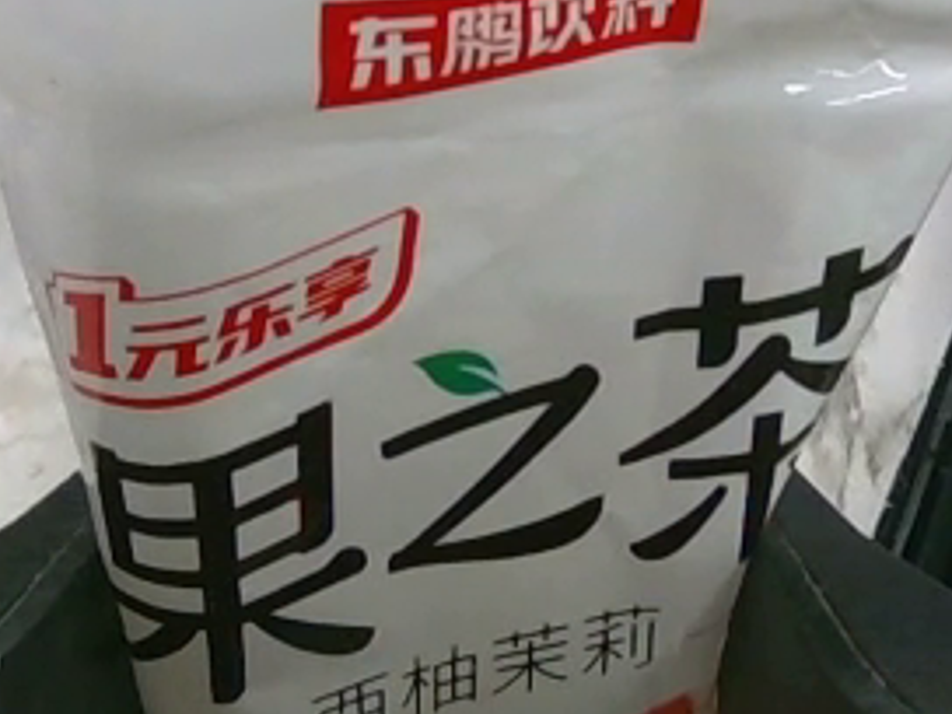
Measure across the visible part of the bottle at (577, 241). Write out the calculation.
True size ≈ 5.8 cm
Edge pixels: (19, 241), (908, 241)
Size in pixels = 908 - 19 = 889 px
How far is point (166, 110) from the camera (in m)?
0.07
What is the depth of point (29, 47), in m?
0.07
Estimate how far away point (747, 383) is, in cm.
9.9
